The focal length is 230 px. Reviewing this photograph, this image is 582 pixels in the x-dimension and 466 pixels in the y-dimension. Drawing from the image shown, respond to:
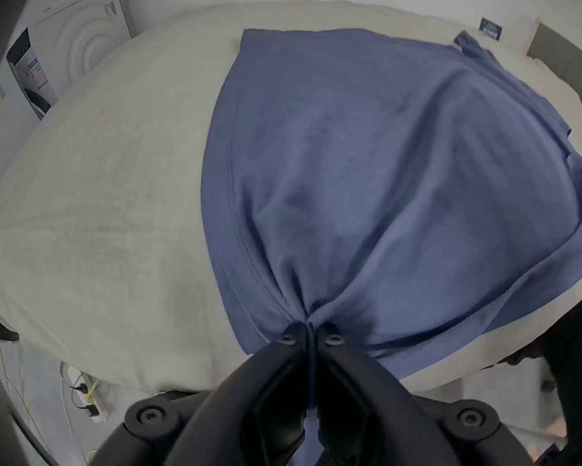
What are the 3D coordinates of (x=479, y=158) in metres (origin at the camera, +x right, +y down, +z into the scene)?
(0.169, -0.067, 0.149)

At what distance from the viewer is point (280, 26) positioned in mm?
301

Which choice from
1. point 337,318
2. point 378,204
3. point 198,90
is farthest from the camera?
point 198,90

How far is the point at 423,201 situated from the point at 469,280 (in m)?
0.062

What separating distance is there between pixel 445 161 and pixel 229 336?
201 millimetres

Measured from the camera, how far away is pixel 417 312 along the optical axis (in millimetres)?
109

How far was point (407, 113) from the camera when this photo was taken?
16.7cm

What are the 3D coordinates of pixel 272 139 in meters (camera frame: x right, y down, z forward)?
(-0.015, -0.069, 0.160)

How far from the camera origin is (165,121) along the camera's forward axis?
18.6 centimetres

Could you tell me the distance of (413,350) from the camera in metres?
0.103

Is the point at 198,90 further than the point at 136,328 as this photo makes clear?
Yes

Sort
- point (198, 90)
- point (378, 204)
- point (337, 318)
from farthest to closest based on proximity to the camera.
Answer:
1. point (198, 90)
2. point (378, 204)
3. point (337, 318)

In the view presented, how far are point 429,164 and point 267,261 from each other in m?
0.138

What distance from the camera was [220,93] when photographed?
0.192m

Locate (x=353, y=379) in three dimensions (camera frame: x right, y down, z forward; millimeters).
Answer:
(19, 49, 63)

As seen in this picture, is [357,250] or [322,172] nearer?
[357,250]

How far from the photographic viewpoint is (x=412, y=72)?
20.1 cm

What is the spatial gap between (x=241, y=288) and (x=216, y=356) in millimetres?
49

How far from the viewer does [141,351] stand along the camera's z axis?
0.402 ft

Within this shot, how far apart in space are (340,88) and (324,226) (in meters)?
0.145

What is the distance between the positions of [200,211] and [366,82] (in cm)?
19.9

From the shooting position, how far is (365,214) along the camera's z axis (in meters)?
0.135

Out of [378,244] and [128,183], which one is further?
[128,183]
